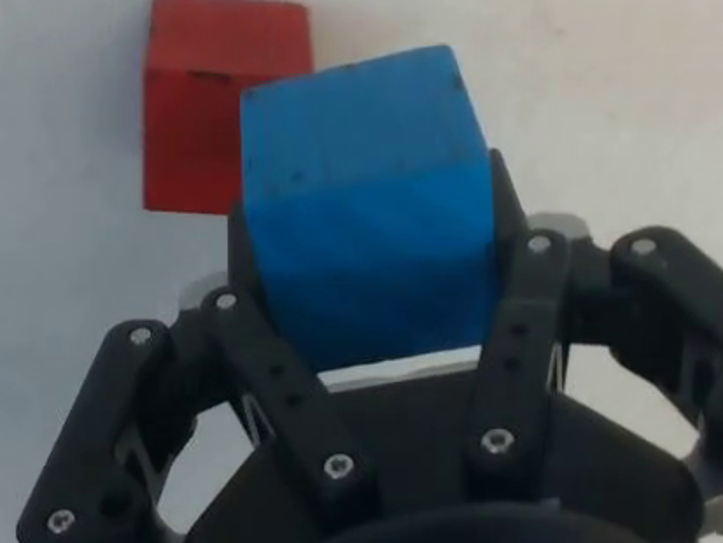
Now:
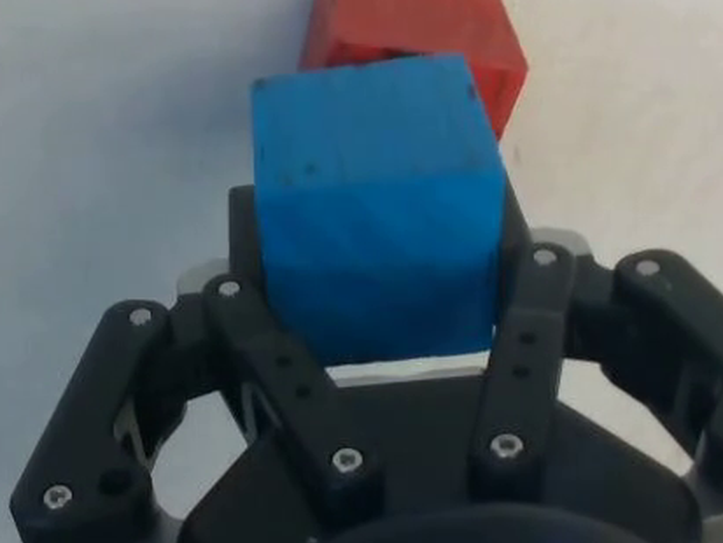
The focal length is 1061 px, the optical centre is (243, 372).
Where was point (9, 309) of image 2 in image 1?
out of view
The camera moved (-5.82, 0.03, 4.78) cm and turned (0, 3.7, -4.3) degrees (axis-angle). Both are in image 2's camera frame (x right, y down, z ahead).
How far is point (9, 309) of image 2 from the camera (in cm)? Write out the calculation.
In image 1: out of view, so can't triangulate
Estimated depth ≈ 38.3 cm
